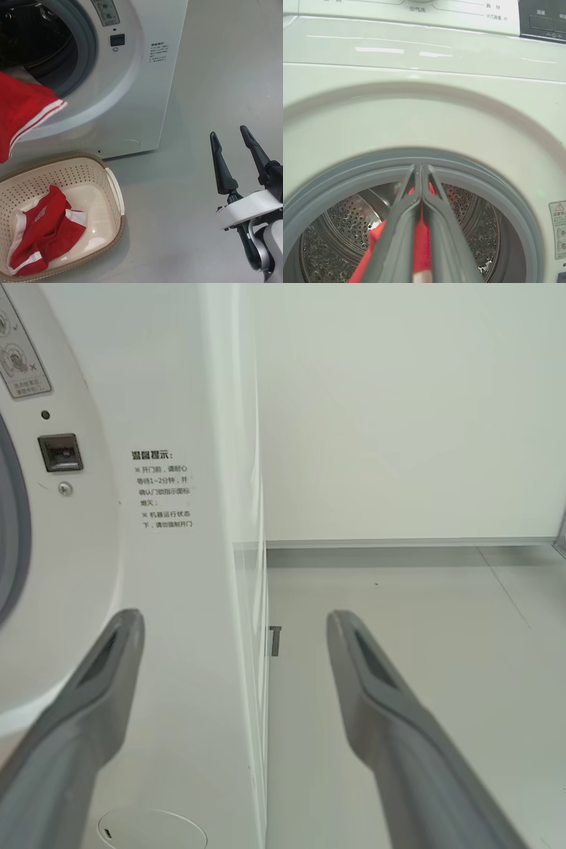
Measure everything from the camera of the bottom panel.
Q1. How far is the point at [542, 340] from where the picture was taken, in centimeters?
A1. 79.5 centimeters

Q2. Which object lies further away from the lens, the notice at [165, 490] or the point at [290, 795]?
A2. the point at [290, 795]

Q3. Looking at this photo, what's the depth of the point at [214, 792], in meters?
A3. 0.390 meters

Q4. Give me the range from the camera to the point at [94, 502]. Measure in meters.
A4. 0.271 meters

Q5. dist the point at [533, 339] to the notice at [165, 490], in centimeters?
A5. 76.0 centimeters

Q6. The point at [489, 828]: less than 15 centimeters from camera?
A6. yes

